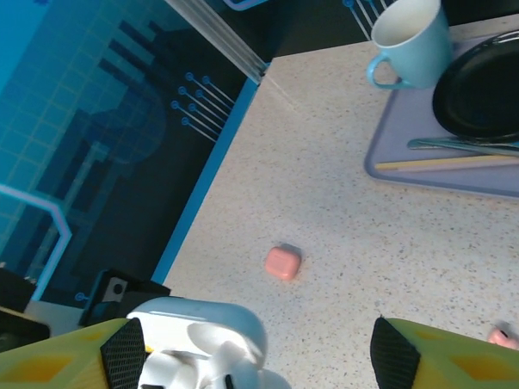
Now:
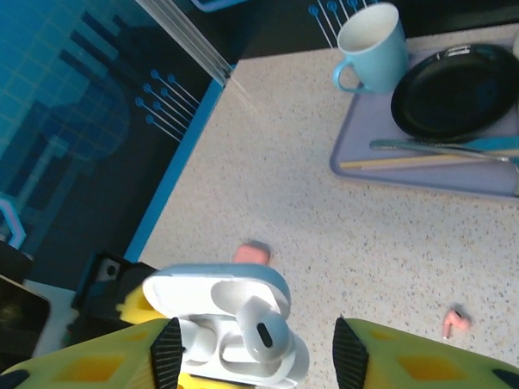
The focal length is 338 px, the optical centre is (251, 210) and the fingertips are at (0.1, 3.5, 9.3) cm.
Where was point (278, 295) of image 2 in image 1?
[250, 345]
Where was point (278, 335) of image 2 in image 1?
out of view
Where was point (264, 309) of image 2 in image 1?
[237, 357]
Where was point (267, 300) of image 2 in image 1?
[241, 347]
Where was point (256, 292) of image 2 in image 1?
[230, 337]
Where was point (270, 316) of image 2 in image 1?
[242, 366]
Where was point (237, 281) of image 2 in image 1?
[209, 325]
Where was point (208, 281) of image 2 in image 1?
[182, 322]
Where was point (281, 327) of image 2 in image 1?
[250, 381]
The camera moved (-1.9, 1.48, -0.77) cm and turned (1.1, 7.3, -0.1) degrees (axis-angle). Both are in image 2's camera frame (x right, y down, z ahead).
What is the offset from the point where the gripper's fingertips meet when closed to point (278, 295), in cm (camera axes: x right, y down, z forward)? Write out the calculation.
In image 1: (250, 345)
Lens distortion: small
With the camera's turn undone = (250, 345) rotated by (-1.1, -7.3, 0.1) degrees = (206, 354)
Disparity in x = 206 - 278 = -72 px
Pixels from centre = 206 - 251 = -45 px
Depth = (focal length · move right - pixels from centre · move ahead) / disparity = (338 · (-1.9) - (-45) · (-0.77)) / (-72) = (-642.2 - 34.65) / (-72) = -676.85 / (-72) = 9.4 cm
Right of the camera = (x - centre x) · depth / focal length = (278 - 251) · 9.4 / 338 = 0.8 cm
Down from the camera = (y - centre y) · depth / focal length = (295 - 210) · 9.4 / 338 = 2.4 cm
Offset = (right, down, depth) - fingertips = (0.8, 2.4, 9.4) - (0.1, 3.5, 9.3) = (0.7, -1.1, 0.1) cm
If I closed now, would that point be between the fingertips? maybe
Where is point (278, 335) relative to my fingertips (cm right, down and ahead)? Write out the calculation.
In image 1: out of view, so can't triangulate
Depth by eye ≈ 9.8 cm
Right of the camera = (x - centre x) · depth / focal length = (278 - 251) · 9.8 / 338 = 0.8 cm
Down from the camera = (y - centre y) · depth / focal length = (335 - 210) · 9.8 / 338 = 3.6 cm
Offset = (right, down, depth) - fingertips = (0.8, 3.6, 9.8) - (0.1, 3.5, 9.3) = (0.7, 0.1, 0.5) cm
If I closed now, would that point be between the fingertips? yes
